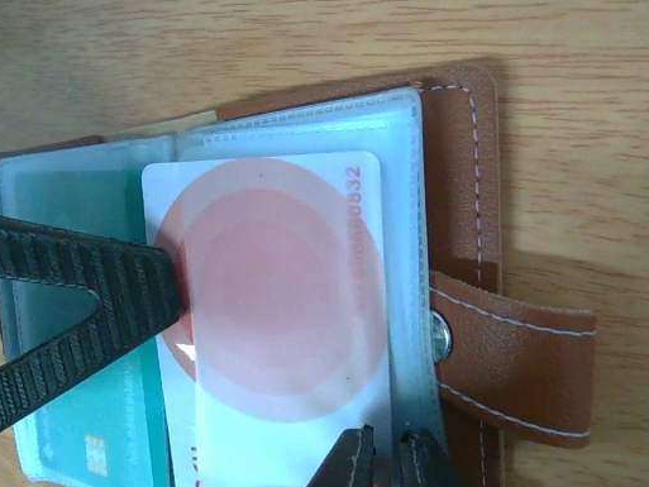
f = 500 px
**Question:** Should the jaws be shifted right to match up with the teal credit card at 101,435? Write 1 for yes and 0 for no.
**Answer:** 0

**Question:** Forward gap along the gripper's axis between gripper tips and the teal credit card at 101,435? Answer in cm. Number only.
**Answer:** 2.3

